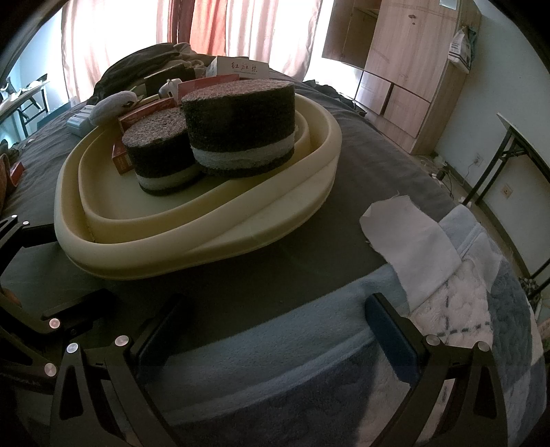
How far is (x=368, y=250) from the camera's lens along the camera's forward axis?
5.31 inches

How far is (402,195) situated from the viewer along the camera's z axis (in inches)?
6.65

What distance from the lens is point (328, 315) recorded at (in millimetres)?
106

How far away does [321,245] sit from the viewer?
13.5 cm

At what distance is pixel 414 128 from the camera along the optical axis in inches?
45.84

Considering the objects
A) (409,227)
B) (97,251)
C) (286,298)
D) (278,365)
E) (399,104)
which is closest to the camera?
(97,251)

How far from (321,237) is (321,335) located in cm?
6.4

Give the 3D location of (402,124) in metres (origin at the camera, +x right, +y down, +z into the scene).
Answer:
(0.980, -0.860, 1.244)

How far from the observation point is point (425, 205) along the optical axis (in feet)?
0.54

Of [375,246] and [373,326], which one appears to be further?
[375,246]

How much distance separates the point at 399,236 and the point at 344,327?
80mm

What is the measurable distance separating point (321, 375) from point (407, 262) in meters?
0.09

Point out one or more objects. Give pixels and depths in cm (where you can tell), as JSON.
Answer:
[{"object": "wooden wardrobe", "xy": [406, 69]}, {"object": "white cloth", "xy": [408, 234], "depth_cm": 13.7}, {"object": "cream foam tray", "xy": [144, 258]}, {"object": "patterned blanket", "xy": [481, 309]}, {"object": "grey oval pouch", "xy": [112, 104]}]

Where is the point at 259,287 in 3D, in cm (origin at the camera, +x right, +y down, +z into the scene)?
(-0.8, 2.8, 11.6)

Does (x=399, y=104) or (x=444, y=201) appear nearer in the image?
(x=444, y=201)

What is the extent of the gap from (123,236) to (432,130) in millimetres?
1866

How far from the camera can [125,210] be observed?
11.8 cm

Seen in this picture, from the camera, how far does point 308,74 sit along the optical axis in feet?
5.29
